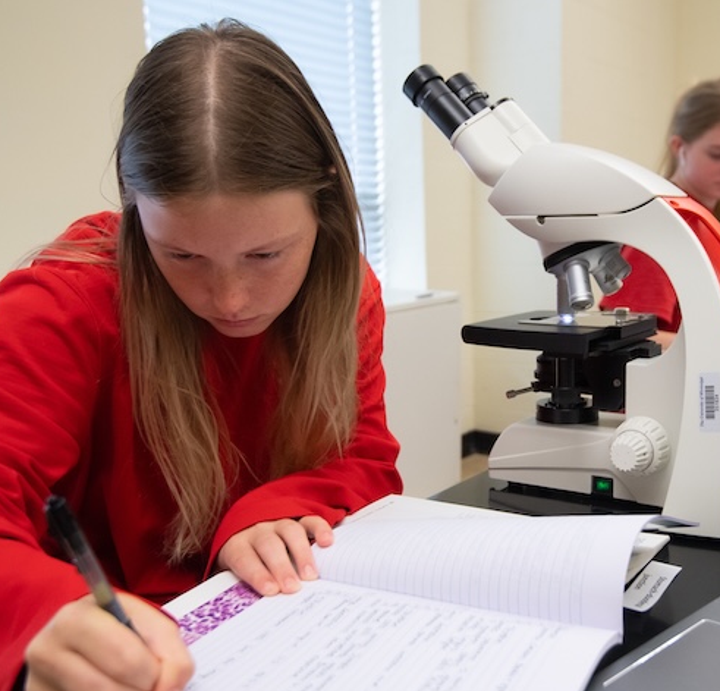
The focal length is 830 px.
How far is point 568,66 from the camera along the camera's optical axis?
2800 millimetres

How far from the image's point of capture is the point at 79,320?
73 cm

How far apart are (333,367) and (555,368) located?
24cm

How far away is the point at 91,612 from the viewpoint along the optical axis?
1.45ft

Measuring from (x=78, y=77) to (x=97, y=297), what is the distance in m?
1.18

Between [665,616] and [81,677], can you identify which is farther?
[665,616]

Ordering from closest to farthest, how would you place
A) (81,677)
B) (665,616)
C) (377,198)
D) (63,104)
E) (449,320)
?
(81,677) → (665,616) → (63,104) → (449,320) → (377,198)

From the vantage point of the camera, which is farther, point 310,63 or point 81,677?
point 310,63

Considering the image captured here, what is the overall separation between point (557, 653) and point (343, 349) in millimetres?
447

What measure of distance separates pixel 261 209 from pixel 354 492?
30cm

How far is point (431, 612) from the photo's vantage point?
559mm

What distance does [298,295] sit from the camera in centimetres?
87

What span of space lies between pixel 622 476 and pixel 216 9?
1928 millimetres

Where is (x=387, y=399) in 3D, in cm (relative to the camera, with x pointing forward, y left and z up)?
(227, -8, -15)

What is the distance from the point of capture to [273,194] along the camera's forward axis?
69 centimetres

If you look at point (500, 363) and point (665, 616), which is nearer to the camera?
point (665, 616)

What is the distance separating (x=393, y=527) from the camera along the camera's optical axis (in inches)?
26.9

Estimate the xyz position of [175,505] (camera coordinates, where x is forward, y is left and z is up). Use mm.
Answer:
(822, 184, -159)

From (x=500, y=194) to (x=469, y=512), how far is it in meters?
0.34

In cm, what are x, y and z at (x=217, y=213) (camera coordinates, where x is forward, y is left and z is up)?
(66, 11, 10)

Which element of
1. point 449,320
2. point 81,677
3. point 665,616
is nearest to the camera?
point 81,677

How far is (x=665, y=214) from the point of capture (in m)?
0.81

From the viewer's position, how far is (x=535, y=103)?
9.29ft
